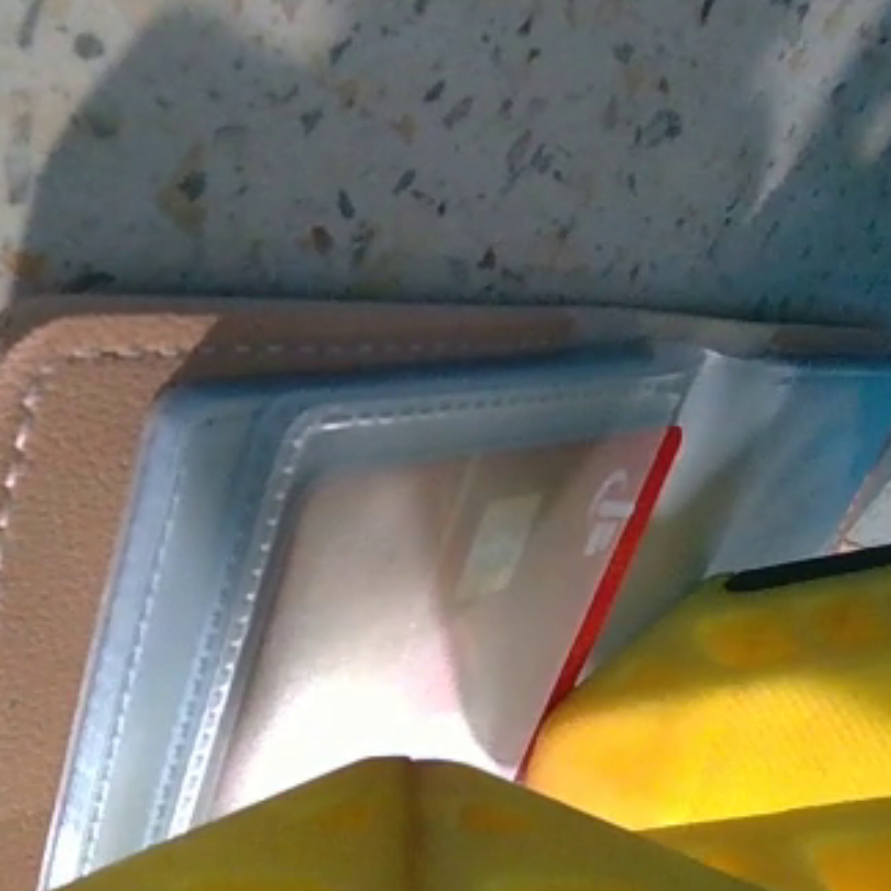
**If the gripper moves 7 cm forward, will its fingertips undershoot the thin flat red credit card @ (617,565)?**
No.

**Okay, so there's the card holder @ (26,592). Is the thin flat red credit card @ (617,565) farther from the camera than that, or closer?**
Farther.

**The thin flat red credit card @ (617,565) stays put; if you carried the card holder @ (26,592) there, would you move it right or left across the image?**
Right.

